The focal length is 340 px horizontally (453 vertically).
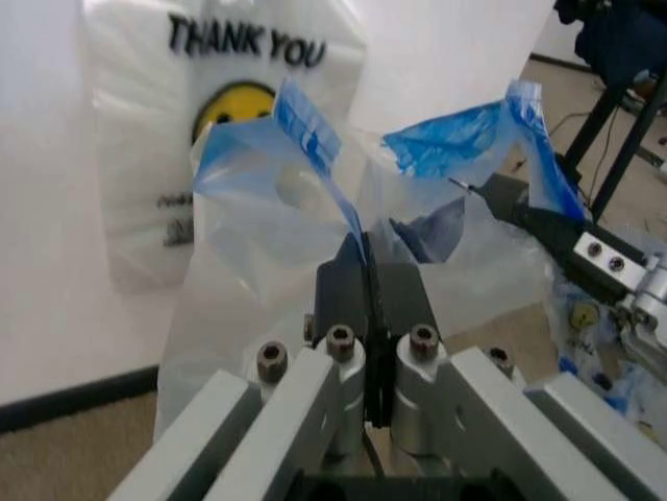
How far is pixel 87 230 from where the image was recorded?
1.358ft

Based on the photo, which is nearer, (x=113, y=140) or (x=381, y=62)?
(x=113, y=140)

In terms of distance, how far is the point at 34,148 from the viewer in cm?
34.6

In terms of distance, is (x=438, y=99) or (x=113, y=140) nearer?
(x=113, y=140)

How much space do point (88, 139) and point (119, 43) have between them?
0.10 meters

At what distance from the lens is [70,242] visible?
414 millimetres

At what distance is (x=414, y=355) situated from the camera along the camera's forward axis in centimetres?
8.6

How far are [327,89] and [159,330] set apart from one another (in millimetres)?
394

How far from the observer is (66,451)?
53.2 centimetres

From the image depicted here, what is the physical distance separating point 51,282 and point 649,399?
42.74 inches

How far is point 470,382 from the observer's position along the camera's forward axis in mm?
70

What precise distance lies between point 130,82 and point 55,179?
131 mm

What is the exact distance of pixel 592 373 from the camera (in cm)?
91.3

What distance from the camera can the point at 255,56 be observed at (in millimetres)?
383

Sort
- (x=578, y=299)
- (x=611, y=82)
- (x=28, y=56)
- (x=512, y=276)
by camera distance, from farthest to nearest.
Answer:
(x=578, y=299) > (x=611, y=82) > (x=28, y=56) > (x=512, y=276)

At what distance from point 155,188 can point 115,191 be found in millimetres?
41

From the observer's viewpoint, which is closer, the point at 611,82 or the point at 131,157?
the point at 131,157

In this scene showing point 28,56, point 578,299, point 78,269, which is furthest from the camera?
point 578,299

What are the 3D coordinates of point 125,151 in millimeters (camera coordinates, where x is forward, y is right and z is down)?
(358, -219, -81)

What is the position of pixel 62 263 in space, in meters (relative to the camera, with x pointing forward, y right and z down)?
(0.423, -0.340, 0.010)

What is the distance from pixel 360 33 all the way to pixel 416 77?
0.13 m

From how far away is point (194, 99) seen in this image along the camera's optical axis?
363mm

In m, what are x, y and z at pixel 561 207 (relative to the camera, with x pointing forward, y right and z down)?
(0.193, 0.132, -0.020)
